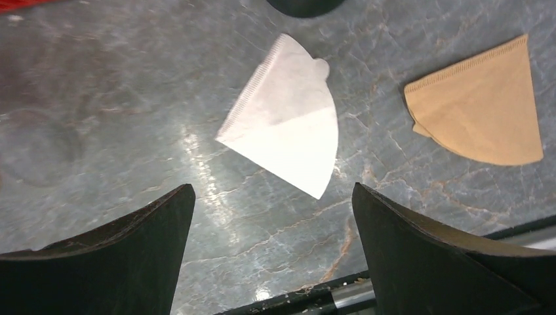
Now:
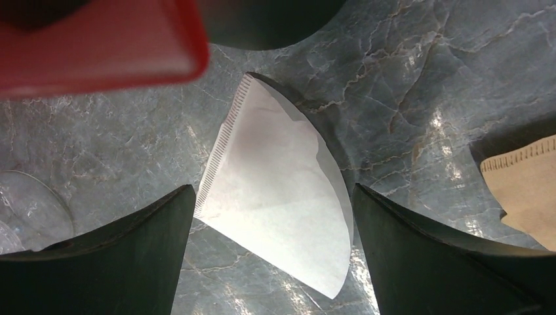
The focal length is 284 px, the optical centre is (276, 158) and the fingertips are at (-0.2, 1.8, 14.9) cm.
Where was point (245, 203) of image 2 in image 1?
[268, 121]
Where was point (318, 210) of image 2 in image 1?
[323, 117]
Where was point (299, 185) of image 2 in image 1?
[311, 101]
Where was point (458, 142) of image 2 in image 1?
[392, 82]
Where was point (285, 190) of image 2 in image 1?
[301, 106]
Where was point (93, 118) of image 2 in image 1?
[147, 56]
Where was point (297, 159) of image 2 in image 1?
[312, 84]
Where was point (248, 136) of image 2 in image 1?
[279, 71]
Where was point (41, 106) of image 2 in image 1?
[94, 43]
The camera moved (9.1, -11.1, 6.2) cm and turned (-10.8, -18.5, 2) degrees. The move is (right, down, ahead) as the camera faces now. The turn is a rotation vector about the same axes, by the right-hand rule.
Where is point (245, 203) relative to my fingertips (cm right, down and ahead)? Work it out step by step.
In image 1: (268, 121)
Lens distortion: small
Corrected for the turn = (268, 121) rotated by (10.8, 18.5, -2) degrees = (362, 60)
Shift in y = 60 − 203 = -143 px
Pixels from centre = 60 − 158 = -98 px
Depth = (focal length × move down − pixels from centre × move ahead) ÷ shift = (284 × (-11.1) − (-98) × 6.2) ÷ (-143) = (-3152.4 − (-607.6)) ÷ (-143) = -2544.8 ÷ (-143) = 17.8 cm
Right of the camera = (x − centre x) × depth ÷ focal length = (245 − 276) × 17.8 ÷ 284 = -1.9 cm
Down from the camera = (y − centre y) × depth ÷ focal length = (203 − 158) × 17.8 ÷ 284 = 2.8 cm
From the fingertips = (right, down, depth) − fingertips = (-1.9, 2.8, 17.8) − (-0.2, 1.8, 14.9) = (-1.7, 1.0, 2.9) cm
Between the fingers? no
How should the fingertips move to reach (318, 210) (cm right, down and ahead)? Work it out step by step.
In image 1: (323, 117)
Lens distortion: small
Corrected for the turn = (323, 117) rotated by (10.8, 18.5, -2) degrees = (429, 47)
Shift in y = 47 − 210 = -163 px
Pixels from centre = 47 − 158 = -111 px
Depth = (focal length × move down − pixels from centre × move ahead) ÷ shift = (284 × (-11.1) − (-111) × 6.2) ÷ (-163) = (-3152.4 − (-688.2)) ÷ (-163) = -2464.2 ÷ (-163) = 15.1 cm
Right of the camera = (x − centre x) × depth ÷ focal length = (318 − 276) × 15.1 ÷ 284 = 2.2 cm
Down from the camera = (y − centre y) × depth ÷ focal length = (210 − 158) × 15.1 ÷ 284 = 2.8 cm
From the fingertips = (right, down, depth) − fingertips = (2.2, 2.8, 15.1) − (-0.2, 1.8, 14.9) = (2.4, 1.0, 0.2) cm
Between the fingers? maybe
